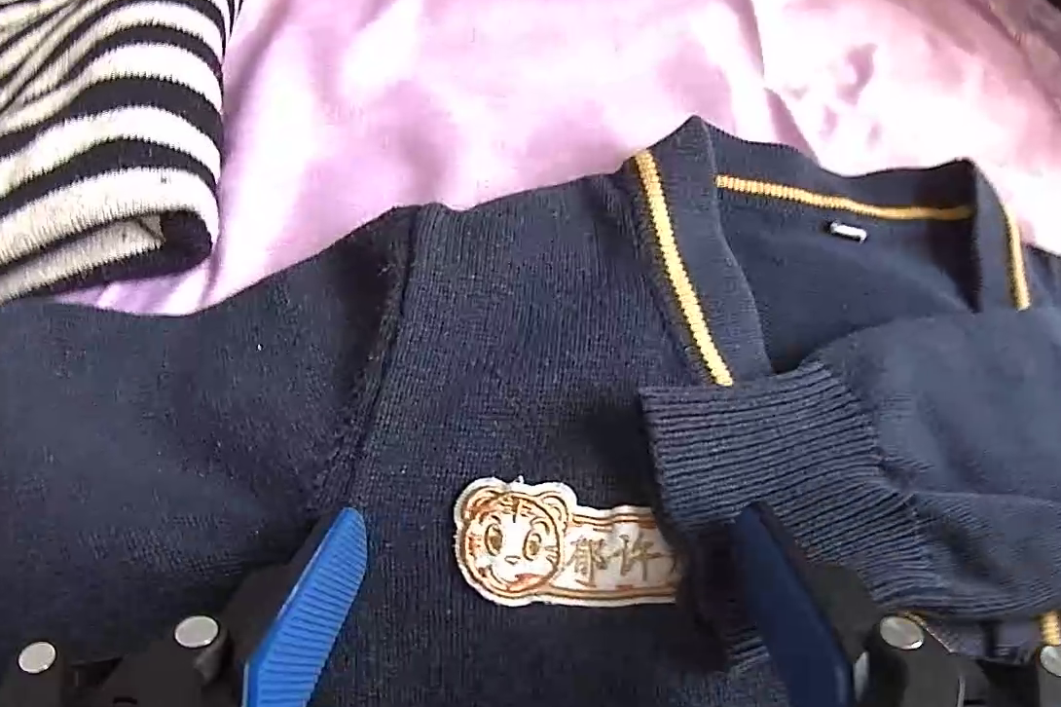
A horizontal line sweeps up the photo from the bottom edge. Which of the tiger name badge or the ribbed cuff does it touch first?
Answer:
the tiger name badge
Would pushing the ribbed cuff to the left, as seen from the camera, move it toward the tiger name badge?
Answer:
yes
After a horizontal mirror of the image, is the ribbed cuff found to the left or right of the tiger name badge?
Answer:
left
